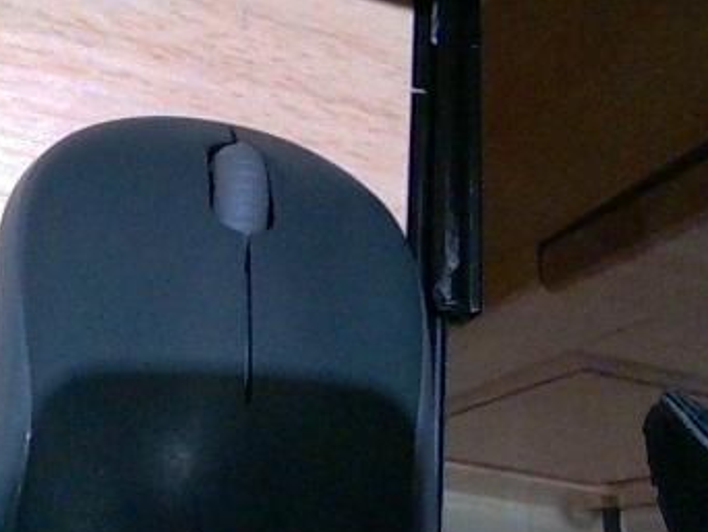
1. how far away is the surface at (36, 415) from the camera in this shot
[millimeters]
The z-distance from the camera to the surface at (36, 415) is 83 mm.
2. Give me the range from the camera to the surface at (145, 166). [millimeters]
The depth of the surface at (145, 166) is 105 mm.
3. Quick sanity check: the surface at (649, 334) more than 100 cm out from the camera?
no
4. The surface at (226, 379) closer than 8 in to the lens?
yes
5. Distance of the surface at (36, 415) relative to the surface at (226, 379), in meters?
Straight-line distance, the surface at (226, 379) to the surface at (36, 415): 0.021 m.
